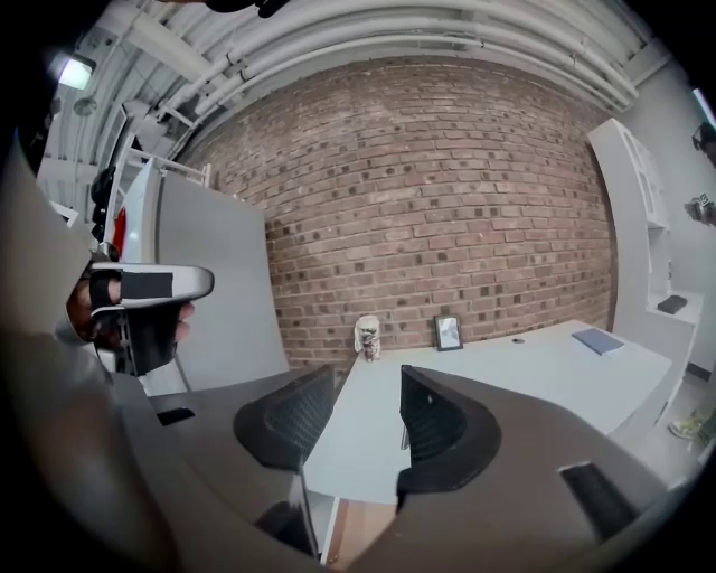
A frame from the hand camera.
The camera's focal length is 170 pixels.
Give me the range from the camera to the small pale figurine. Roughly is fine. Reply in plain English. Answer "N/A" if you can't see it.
It's about 641 millimetres away.
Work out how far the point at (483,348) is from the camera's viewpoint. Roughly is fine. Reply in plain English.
605 millimetres or so.
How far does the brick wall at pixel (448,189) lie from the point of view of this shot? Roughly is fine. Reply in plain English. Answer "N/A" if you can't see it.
Roughly 638 millimetres.
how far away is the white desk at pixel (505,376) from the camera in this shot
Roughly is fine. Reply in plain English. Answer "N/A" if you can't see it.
I'd say 406 millimetres.
